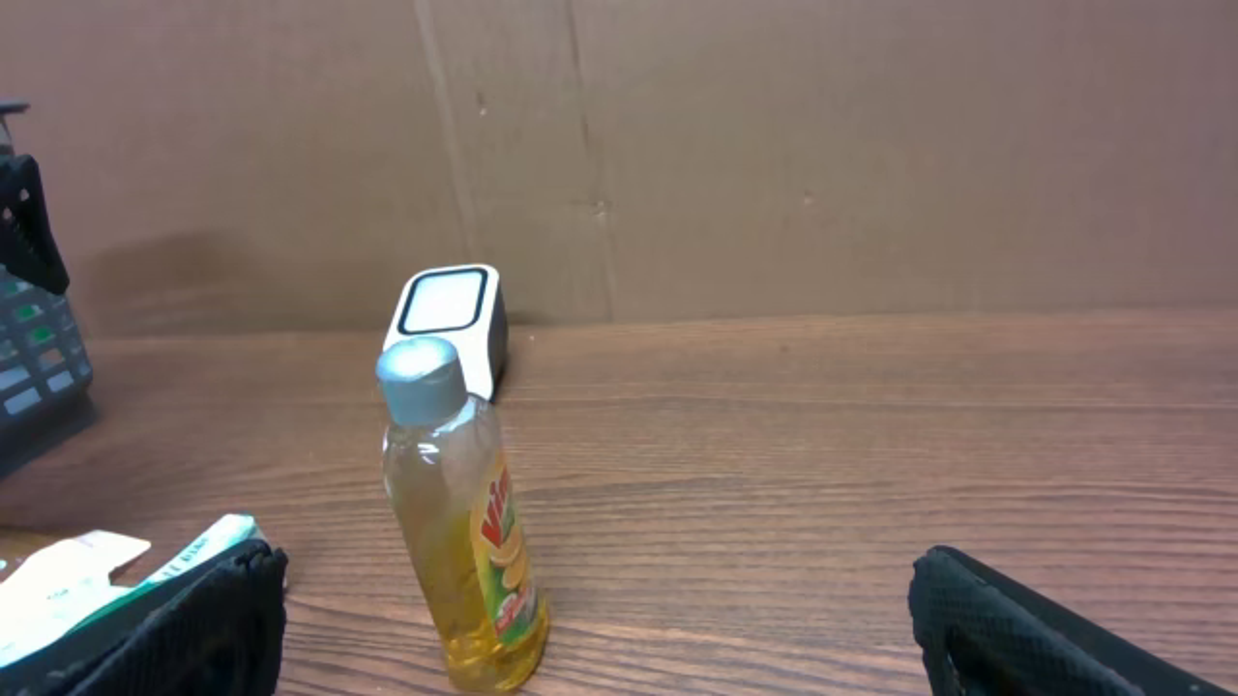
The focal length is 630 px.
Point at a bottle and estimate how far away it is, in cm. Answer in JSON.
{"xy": [445, 464], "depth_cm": 24.1}
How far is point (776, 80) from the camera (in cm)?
52.8
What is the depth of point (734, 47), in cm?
52.5
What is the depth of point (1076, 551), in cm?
31.4
